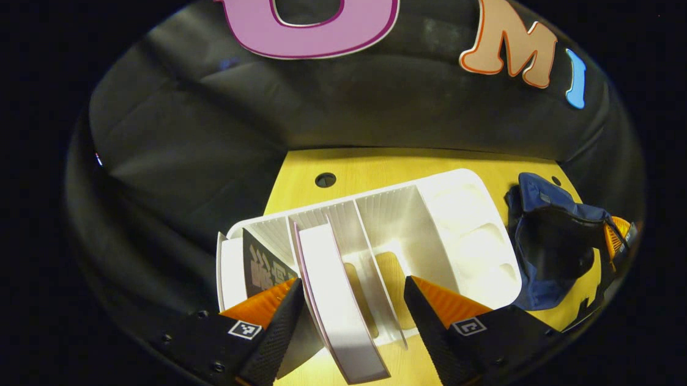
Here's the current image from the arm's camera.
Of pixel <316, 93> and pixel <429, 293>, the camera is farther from pixel <316, 93>.
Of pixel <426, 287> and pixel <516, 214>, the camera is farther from pixel <516, 214>.
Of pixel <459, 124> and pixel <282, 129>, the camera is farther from pixel <282, 129>.
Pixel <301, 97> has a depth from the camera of 352 mm.
